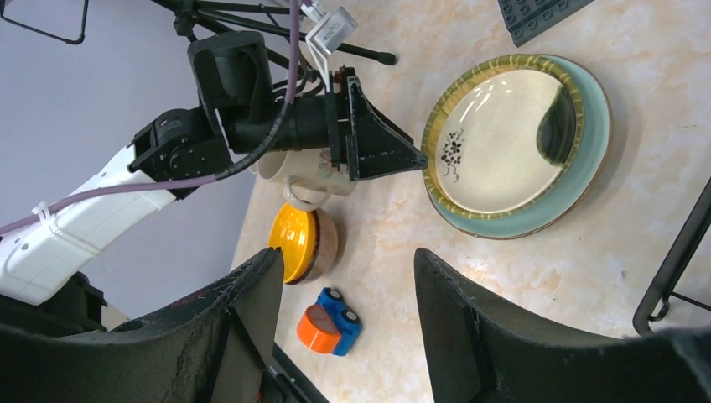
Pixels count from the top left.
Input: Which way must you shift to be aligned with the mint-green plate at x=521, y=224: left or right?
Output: right
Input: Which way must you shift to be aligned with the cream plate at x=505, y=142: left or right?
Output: right
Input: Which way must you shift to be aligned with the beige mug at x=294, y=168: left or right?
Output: left
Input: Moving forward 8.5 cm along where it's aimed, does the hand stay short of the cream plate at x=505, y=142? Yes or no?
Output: Yes.
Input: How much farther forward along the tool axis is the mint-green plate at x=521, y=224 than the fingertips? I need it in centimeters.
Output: 12.9
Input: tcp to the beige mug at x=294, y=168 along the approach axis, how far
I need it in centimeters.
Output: 27.6
